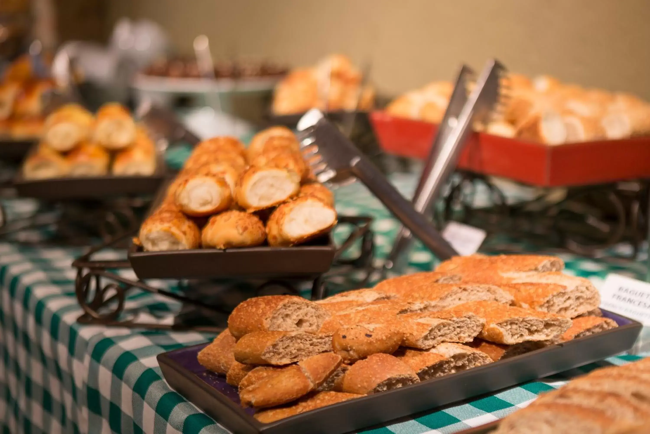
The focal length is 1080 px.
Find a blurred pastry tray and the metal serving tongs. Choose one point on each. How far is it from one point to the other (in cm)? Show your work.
Blurred pastry tray: at (90, 185), depth ~ 115.9 cm
Metal serving tongs: at (454, 145), depth ~ 107.6 cm
Difference across the image ~ 38.3 cm
Depth difference = 115.9 - 107.6 = 8.3 cm
Total distance = sqrt(difference across the image**2 + depth difference**2) = sqrt(38.3**2 + 8.3**2) = 39.2 cm
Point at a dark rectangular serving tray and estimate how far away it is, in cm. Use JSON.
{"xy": [235, 261], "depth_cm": 86.6}
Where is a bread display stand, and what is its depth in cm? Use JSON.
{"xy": [215, 267], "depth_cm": 86.9}
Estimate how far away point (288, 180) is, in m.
0.892
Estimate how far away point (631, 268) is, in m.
1.081
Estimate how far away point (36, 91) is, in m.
1.543
